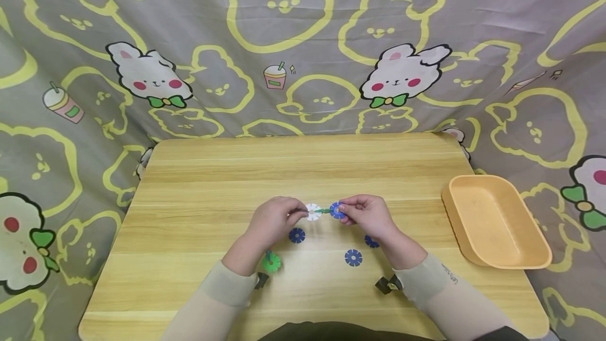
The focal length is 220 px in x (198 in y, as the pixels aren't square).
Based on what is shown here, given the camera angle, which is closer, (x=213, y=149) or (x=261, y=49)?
(x=261, y=49)

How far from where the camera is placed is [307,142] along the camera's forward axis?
28.78 inches

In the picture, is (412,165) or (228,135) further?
(228,135)

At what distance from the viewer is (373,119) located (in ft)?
2.273

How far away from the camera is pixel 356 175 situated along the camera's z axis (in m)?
0.659

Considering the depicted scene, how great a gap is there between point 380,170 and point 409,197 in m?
0.116

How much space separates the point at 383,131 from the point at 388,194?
0.830ft

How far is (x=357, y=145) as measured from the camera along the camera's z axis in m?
0.718

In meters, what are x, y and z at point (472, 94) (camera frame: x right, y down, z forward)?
(0.436, -0.219, 0.566)

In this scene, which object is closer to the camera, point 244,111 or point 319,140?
point 244,111

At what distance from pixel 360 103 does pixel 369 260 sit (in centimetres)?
46.8

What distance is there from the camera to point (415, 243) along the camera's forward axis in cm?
39.9

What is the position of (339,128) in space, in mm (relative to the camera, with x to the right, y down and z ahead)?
(120, -156, 726)

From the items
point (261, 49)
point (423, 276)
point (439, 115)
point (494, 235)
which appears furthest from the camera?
point (439, 115)

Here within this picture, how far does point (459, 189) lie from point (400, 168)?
16.2 cm

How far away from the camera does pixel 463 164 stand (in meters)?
0.668

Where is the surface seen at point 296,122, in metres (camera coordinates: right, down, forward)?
(-0.022, -0.170, 0.696)

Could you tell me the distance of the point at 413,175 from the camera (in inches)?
25.67

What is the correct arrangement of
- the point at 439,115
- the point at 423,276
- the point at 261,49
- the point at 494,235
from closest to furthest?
the point at 423,276
the point at 261,49
the point at 494,235
the point at 439,115

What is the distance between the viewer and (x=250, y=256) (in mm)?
376

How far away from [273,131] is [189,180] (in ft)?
1.006

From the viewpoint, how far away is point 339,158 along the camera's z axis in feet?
2.267

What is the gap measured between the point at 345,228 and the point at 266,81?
1.520 ft
